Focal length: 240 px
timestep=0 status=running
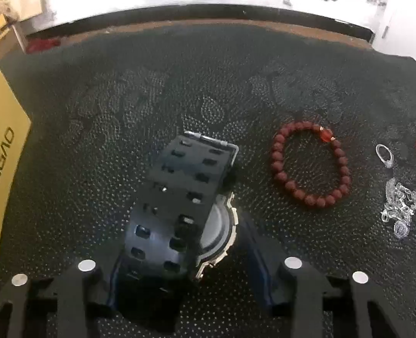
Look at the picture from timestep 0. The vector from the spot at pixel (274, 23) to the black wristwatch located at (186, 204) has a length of 1574 millimeters.
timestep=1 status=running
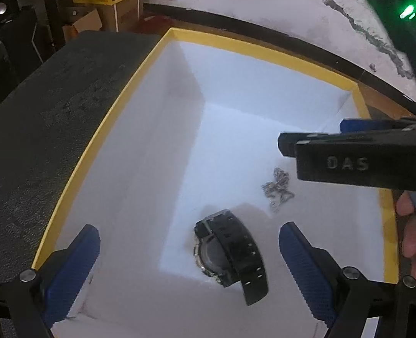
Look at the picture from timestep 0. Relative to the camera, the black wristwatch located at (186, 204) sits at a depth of 92 millimeters.
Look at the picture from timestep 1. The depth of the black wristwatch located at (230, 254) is 163 millimeters.
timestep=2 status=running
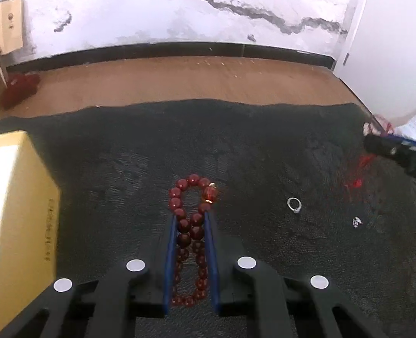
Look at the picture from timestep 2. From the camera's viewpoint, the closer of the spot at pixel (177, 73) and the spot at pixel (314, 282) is the spot at pixel (314, 282).
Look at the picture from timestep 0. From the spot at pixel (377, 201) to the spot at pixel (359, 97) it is 124 millimeters.
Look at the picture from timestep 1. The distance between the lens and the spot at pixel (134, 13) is 1118 millimeters.
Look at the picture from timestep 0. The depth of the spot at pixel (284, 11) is 1197 millimeters.
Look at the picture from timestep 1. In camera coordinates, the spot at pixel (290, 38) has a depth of 1333 millimeters.
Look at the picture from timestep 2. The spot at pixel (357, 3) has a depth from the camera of 1142 millimeters.
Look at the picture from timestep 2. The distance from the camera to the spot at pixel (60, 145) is 306 millimeters.
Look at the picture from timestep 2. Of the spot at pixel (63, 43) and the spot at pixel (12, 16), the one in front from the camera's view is the spot at pixel (12, 16).
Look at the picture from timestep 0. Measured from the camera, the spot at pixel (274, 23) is 1267 millimeters away.
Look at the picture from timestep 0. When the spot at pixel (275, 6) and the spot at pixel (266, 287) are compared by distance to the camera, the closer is the spot at pixel (266, 287).
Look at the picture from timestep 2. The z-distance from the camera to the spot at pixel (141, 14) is 1146 millimeters.
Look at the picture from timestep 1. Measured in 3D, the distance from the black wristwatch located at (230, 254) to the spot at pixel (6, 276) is 228 millimeters.
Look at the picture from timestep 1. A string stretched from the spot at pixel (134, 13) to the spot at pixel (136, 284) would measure 1423 millimeters.
